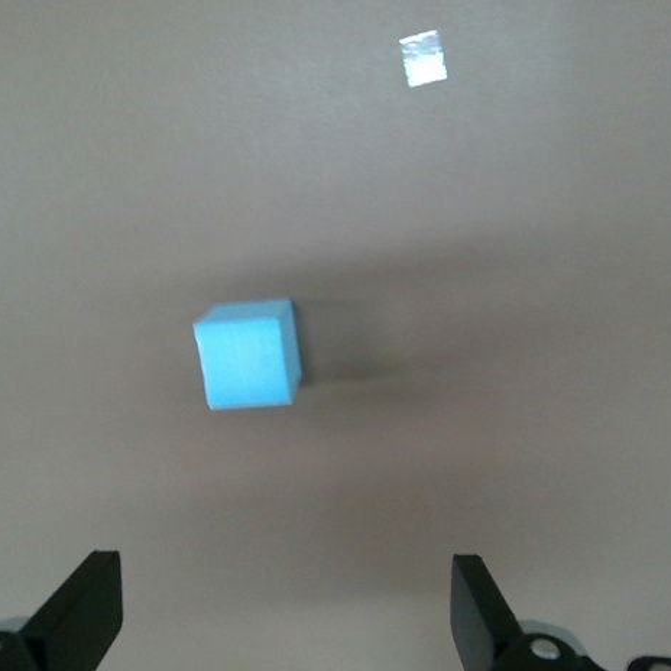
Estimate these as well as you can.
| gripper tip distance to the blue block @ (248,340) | 225 mm |
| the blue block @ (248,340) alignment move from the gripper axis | 41 mm to the left, then 52 mm up |
